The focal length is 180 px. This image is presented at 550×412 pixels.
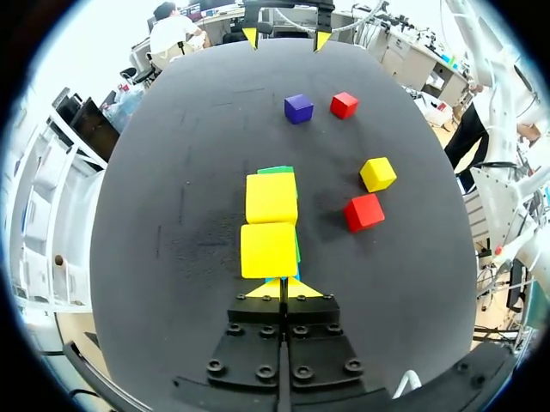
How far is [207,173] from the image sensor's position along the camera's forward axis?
0.219 m

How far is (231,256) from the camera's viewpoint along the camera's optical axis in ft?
0.613

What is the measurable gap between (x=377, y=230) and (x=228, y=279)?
0.181 metres

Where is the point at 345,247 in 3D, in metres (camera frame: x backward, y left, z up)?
(-0.191, -0.070, -0.042)

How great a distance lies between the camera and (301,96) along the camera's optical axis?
22.9cm

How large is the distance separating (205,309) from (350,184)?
22.8cm

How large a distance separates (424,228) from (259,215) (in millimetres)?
232

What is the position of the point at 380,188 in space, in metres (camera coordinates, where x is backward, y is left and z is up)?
(-0.207, -0.124, 0.028)

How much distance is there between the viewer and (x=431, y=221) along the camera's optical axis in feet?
0.657

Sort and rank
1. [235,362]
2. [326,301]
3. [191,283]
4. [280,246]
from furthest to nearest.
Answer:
[191,283] > [280,246] > [326,301] > [235,362]

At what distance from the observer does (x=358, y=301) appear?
17.0cm

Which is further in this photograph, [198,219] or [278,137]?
[278,137]

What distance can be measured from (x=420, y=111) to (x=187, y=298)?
562mm

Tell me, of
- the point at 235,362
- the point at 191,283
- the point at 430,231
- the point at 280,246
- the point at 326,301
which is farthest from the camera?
the point at 430,231

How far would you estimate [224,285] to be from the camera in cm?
17.6

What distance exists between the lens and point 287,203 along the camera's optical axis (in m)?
0.113

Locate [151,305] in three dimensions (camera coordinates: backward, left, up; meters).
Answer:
(-0.161, 0.167, -0.122)

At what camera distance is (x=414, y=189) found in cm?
21.7

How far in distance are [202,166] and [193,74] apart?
323mm

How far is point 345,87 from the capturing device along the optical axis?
290 mm

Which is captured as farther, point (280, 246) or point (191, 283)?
point (191, 283)

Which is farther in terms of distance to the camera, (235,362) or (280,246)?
(280,246)

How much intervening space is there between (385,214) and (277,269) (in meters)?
0.170
